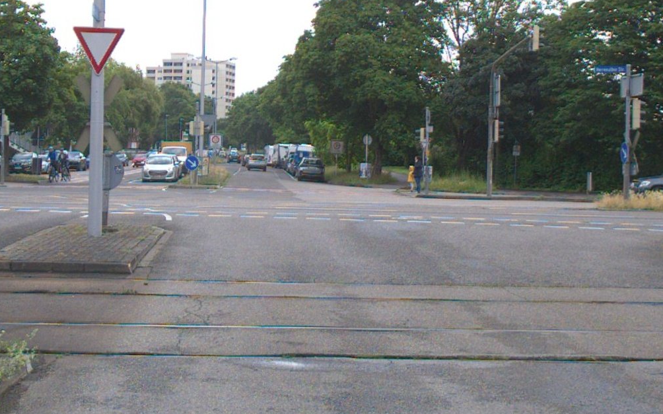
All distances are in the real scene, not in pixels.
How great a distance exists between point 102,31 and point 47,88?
35.0 meters

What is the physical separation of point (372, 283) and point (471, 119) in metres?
49.6

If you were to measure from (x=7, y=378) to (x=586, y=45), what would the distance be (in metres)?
52.0

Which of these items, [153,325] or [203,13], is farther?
[203,13]

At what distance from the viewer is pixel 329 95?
2877 inches

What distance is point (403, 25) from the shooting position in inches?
2589

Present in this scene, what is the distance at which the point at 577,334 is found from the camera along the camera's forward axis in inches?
383

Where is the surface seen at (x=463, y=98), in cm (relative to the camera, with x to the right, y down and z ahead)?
(757, -599, 6193)

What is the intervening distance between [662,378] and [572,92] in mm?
49487

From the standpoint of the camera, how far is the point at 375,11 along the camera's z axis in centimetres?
6602

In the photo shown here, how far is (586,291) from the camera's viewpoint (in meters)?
13.1

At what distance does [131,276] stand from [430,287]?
3717 mm

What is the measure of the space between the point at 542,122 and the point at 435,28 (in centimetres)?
1000

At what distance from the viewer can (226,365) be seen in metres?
7.73

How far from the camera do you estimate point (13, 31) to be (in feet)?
164

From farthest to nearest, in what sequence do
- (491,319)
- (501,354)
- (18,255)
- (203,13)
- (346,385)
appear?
1. (203,13)
2. (18,255)
3. (491,319)
4. (501,354)
5. (346,385)

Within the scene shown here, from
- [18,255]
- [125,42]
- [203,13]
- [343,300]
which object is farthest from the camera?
[203,13]

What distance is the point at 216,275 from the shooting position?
13568 mm

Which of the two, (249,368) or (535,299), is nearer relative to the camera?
(249,368)

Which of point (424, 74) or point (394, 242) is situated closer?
point (394, 242)

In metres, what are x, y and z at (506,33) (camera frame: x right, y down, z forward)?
(10.10, -9.61, 62.60)

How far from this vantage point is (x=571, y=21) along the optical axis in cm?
5864

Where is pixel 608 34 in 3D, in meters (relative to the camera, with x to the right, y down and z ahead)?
(13.72, -8.22, 54.01)
